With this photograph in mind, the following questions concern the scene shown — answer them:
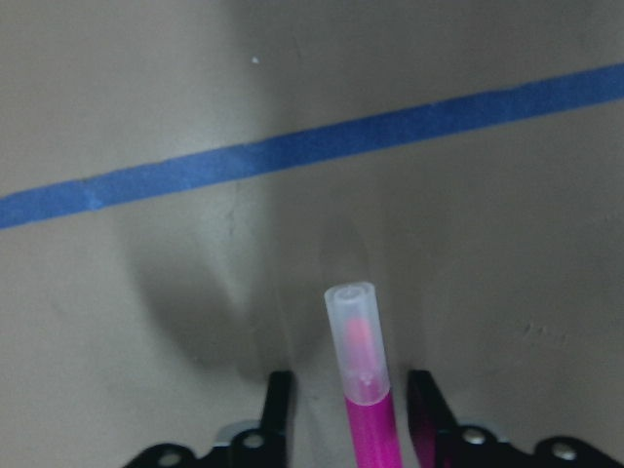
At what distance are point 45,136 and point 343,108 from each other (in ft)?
0.277

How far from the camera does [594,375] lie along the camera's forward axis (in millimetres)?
152

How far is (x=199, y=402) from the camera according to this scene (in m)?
0.150

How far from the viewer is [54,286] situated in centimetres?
13.8

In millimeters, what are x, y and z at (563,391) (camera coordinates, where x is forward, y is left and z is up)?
(153, -85, -53)

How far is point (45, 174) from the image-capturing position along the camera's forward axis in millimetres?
130

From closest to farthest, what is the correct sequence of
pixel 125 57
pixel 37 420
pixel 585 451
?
pixel 585 451 < pixel 125 57 < pixel 37 420

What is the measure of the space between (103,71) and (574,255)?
0.149m

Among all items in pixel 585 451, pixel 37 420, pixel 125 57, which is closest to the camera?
pixel 585 451

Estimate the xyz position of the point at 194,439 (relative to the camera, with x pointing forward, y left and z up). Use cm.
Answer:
(15.4, 4.1, -6.9)

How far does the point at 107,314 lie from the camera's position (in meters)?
0.141

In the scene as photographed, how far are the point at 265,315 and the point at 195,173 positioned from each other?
0.049 metres

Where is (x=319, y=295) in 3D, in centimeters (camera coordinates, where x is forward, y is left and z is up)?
(14.2, -0.1, -1.9)

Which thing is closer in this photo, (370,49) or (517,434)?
(370,49)

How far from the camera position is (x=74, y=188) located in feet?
0.430

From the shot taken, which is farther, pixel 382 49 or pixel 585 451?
pixel 382 49

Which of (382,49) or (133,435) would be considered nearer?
(382,49)

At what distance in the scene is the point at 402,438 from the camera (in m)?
0.157

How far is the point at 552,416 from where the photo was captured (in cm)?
15.6

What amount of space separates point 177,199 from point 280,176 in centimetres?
3.1

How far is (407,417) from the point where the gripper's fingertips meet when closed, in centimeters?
2.1

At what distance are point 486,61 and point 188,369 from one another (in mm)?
129

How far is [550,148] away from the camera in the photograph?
0.132m

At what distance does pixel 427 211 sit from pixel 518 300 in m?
0.043

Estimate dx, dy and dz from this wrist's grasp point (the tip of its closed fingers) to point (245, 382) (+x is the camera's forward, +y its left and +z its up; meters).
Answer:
(-0.011, 0.035, 0.009)

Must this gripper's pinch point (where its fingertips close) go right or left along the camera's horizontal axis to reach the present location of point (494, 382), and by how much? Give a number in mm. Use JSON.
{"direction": "right", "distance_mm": 48}
